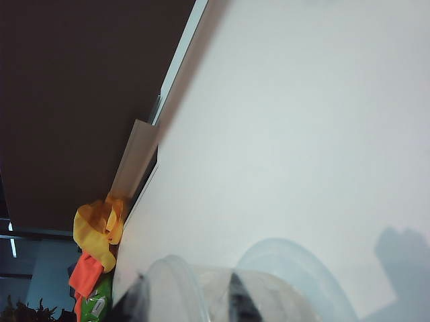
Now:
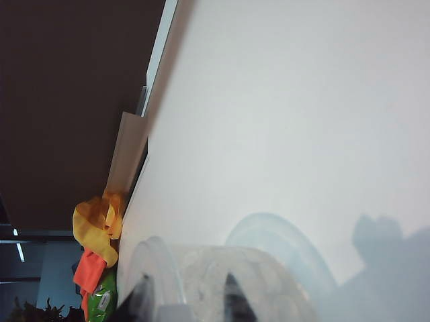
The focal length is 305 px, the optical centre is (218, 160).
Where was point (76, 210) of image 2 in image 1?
[78, 212]
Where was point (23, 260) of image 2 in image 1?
[15, 256]
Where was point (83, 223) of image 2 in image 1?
[84, 225]
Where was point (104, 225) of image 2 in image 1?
[104, 229]
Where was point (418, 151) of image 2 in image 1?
out of view
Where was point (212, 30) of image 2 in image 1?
[236, 51]
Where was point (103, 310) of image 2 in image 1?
[96, 316]
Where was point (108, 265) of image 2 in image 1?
[105, 270]
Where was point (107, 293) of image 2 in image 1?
[102, 299]
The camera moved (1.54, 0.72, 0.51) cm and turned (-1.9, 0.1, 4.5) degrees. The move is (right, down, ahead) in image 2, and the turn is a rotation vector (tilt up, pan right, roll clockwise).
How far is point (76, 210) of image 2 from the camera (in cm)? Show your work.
Match in image 1: (78, 212)
Lens distortion: small
With the camera's turn undone = (78, 212) rotated by (1.9, -0.1, -4.5) degrees = (82, 212)
Shift in x = 82 − 76 = 6 px, too small to triangulate
Estimated depth ≈ 88.1 cm
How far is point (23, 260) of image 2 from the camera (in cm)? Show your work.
Match in image 1: (15, 256)
Lens distortion: small
With the camera's turn undone = (15, 256) rotated by (1.9, -0.1, -4.5) degrees = (24, 261)
Shift in x = 24 − 23 = 1 px, too small to triangulate
Estimated depth ≈ 371.1 cm
